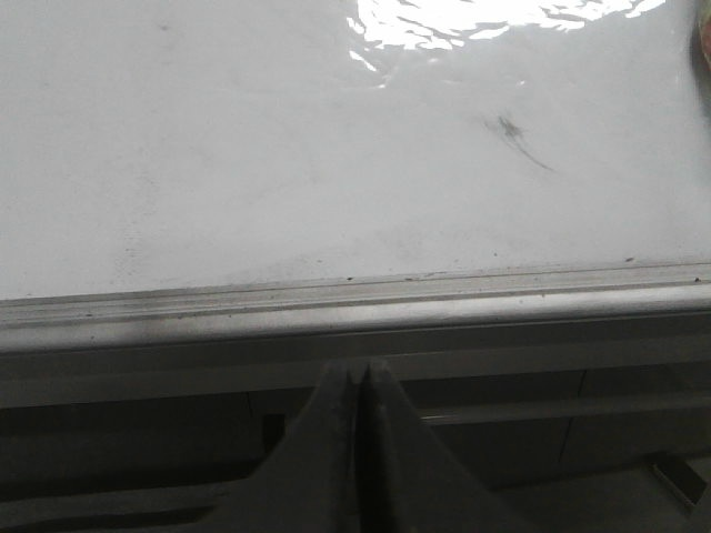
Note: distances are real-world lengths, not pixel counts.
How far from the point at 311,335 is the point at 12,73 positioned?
0.473 feet

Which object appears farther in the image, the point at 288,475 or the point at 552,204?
the point at 552,204

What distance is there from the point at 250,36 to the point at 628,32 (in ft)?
0.490

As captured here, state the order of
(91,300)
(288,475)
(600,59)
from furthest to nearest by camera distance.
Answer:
(600,59) > (91,300) > (288,475)

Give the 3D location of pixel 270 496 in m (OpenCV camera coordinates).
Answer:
(-0.010, 0.030, 0.066)

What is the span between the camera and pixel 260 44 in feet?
0.680

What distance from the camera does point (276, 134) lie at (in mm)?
204

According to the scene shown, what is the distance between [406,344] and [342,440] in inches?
4.49

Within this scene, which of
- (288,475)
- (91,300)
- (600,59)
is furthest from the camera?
(600,59)

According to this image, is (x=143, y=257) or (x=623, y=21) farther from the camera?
(x=623, y=21)

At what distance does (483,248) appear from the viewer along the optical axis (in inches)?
7.97

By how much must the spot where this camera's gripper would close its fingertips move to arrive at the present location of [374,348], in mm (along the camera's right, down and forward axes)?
(7, 3, 76)

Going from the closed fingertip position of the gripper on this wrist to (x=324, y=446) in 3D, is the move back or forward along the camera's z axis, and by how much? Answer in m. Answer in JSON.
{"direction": "back", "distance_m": 0.038}

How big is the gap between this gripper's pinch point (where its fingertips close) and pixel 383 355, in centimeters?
7.6

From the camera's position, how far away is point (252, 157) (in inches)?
7.96

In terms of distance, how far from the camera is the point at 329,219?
0.201 m

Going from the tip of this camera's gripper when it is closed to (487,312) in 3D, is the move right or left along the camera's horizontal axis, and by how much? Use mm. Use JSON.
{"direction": "right", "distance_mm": 48}

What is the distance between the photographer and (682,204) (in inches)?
8.26

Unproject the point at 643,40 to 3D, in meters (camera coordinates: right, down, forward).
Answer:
(0.115, -0.082, 0.221)

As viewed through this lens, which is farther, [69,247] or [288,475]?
[69,247]

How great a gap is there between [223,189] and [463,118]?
0.309 ft

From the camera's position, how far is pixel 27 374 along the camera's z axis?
0.186 meters

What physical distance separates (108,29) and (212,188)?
7.1 cm

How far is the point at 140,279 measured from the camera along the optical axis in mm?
195

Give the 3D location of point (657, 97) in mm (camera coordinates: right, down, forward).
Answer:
(118, -58, 218)

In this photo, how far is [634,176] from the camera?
211mm

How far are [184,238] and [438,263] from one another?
9.2cm
